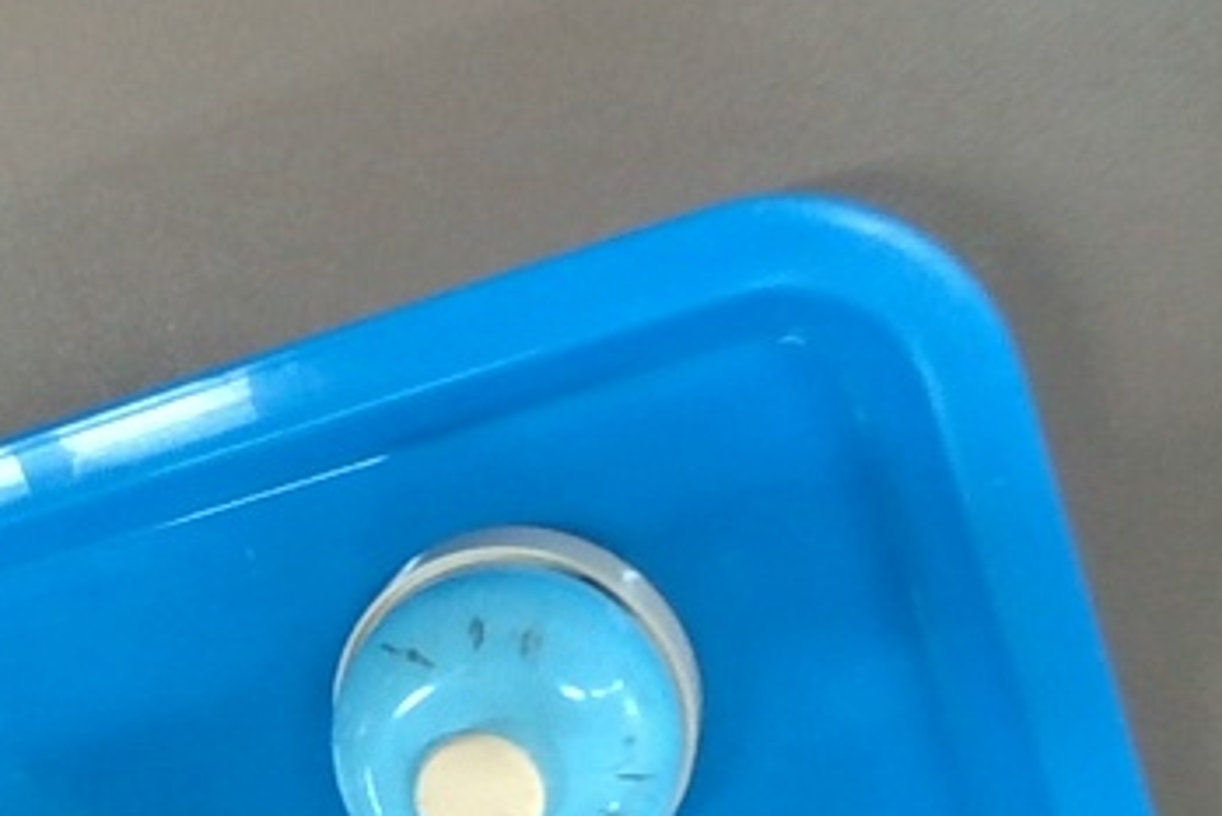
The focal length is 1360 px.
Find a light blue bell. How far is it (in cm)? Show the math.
Pixel: (512, 719)
Opposite edges: (334, 723), (698, 723)
Apparent size = 698 - 334 = 364 px
Physical size ≈ 6.0 cm
Depth = focal length * physical size / apparent size = 1360 * 6.0 / 364 = 22.4 cm
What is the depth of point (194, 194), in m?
0.25
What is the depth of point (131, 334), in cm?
25.3
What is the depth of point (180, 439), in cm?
21.8
